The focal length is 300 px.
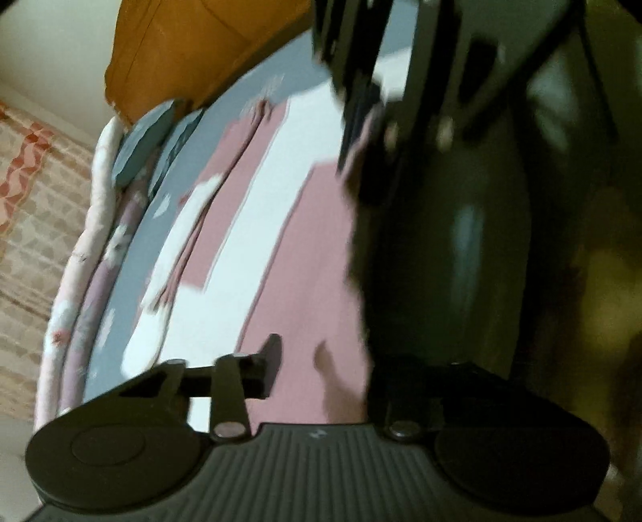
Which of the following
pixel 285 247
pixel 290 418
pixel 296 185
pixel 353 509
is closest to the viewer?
pixel 353 509

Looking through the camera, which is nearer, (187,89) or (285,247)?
(285,247)

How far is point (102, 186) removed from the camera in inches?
33.63

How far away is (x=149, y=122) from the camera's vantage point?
928 mm

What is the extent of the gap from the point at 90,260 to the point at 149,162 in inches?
17.48

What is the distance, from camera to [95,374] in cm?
65.3

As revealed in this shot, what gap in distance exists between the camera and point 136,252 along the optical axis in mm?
762

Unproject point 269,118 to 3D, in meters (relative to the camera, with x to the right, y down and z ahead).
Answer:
(-0.072, -0.227, 0.401)

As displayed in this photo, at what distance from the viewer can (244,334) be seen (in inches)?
8.84

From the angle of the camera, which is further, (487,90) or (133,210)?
(133,210)

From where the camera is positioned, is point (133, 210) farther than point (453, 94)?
Yes

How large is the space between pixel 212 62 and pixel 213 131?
1.217 ft

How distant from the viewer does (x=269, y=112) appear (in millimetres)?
406

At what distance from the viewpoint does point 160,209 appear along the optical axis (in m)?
0.716

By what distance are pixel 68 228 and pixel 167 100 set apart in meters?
1.554

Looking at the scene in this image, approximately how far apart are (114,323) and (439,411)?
31.47 inches

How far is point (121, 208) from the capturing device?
3.110 feet

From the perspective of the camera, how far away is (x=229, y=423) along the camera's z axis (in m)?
0.063

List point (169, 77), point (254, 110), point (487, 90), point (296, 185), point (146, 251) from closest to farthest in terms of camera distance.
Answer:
point (487, 90) → point (296, 185) → point (254, 110) → point (146, 251) → point (169, 77)

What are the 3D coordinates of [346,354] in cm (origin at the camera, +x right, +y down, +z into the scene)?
(1.6, 4.6, 16.1)

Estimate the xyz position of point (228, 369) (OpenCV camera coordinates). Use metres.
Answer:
(-0.030, 0.033, 0.094)

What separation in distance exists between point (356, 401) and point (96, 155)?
4.058 ft

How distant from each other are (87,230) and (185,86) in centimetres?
68.3
